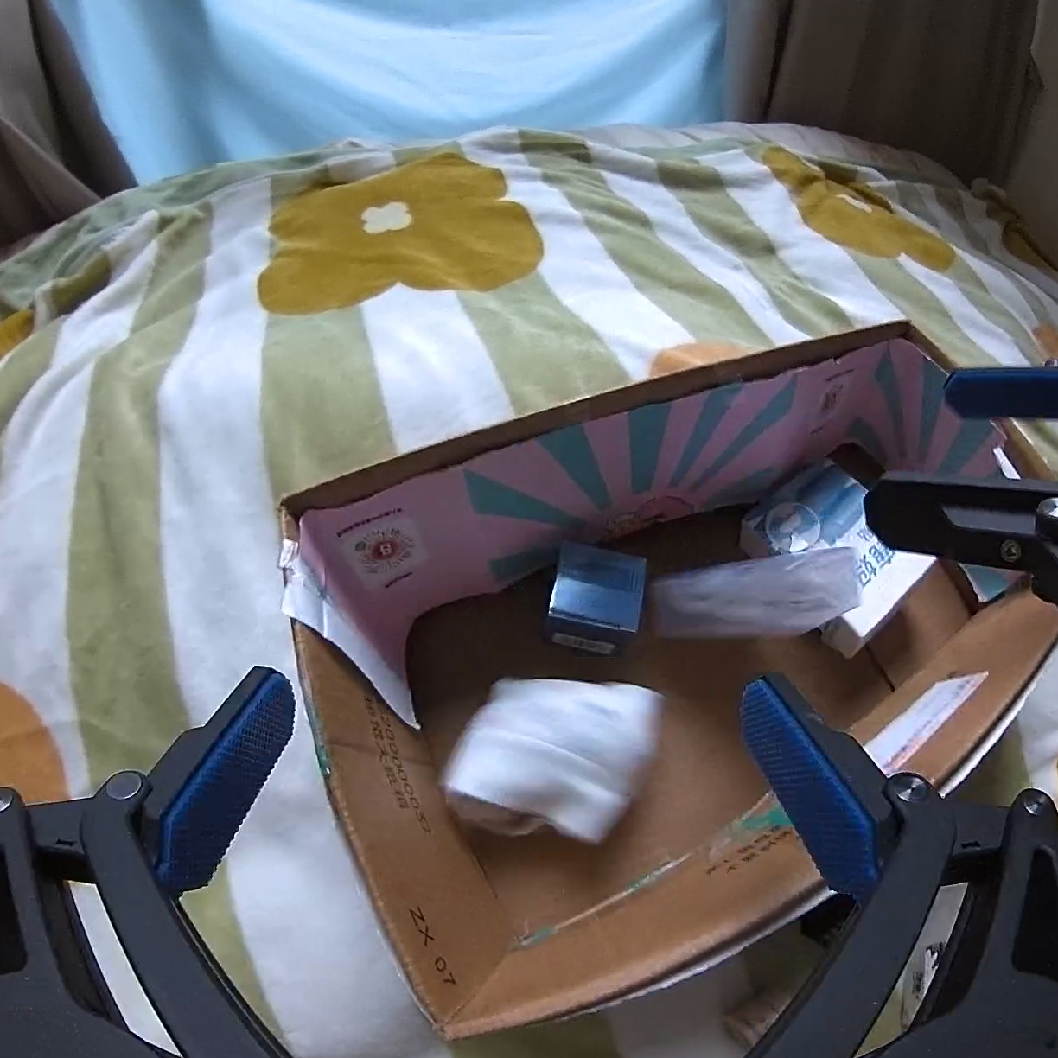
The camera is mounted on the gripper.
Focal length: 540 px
Question: In the wrist camera image, does the open cardboard box at x=417, y=868 need to be moved right or left to be at the small grey-blue box at x=594, y=595? Answer in JSON.
Answer: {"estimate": "right"}

Question: Is the small grey-blue box at x=594, y=595 narrow enough for the robot's fingers, which open to 5.8 centimetres? Answer in JSON.
Answer: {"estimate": true}

Question: How does the open cardboard box at x=417, y=868 compare with the small grey-blue box at x=594, y=595 in distance from the camera? Answer farther or closer. Answer in JSON.
Answer: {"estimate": "closer"}

